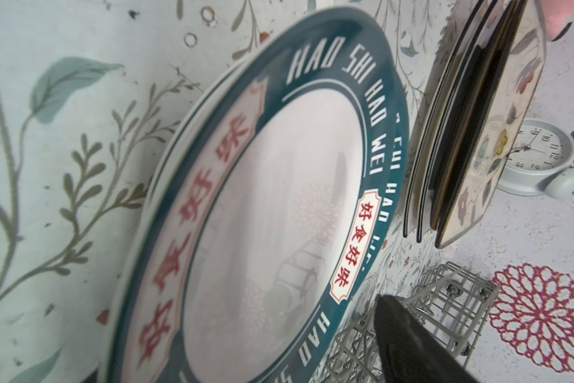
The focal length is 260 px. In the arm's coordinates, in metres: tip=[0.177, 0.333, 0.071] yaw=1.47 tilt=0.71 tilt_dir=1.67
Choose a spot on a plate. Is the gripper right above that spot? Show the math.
Plate: at (524, 49)
Going straight down, the gripper lands at: (212, 240)
Gap right in the picture: about 0.310 m
Gap up in the picture: about 0.096 m
Picture right, in the arm's axes = (cos(yaw), sin(yaw)) = (cos(1.47), sin(1.47)) = (0.101, 0.995)
Picture up, in the arm's axes = (-sin(yaw), cos(yaw)) = (-0.995, 0.101)
Move = gap right * picture right + gap up * picture up = 0.310 * (0.101, 0.995) + 0.096 * (-0.995, 0.101) = (-0.064, 0.318) m
Goal = tip + move = (0.177, 0.333) + (-0.064, 0.318) = (0.113, 0.651) m
Length of the move = sqrt((-0.064)^2 + 0.318^2) = 0.324 m
Lined up (within 0.02 m)? 0.324 >= 0.02, so no
